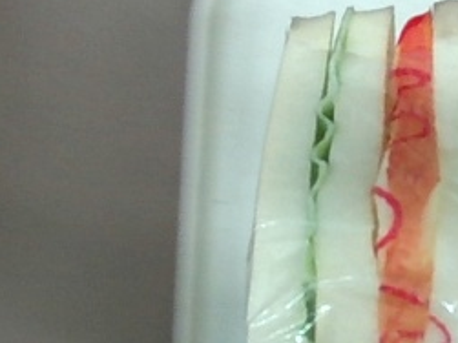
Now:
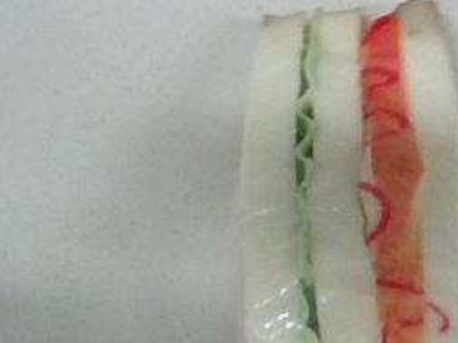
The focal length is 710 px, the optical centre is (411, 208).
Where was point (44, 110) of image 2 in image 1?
hidden
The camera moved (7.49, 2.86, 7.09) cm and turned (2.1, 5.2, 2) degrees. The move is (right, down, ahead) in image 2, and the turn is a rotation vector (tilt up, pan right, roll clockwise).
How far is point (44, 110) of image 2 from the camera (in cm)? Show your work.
Same point in image 1: hidden, so can't triangulate
Estimated depth ≈ 19.8 cm
